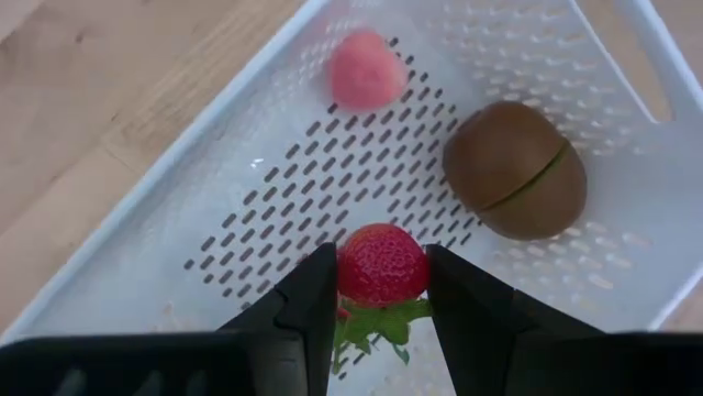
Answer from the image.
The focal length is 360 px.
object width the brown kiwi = 6 cm
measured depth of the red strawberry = 10 cm
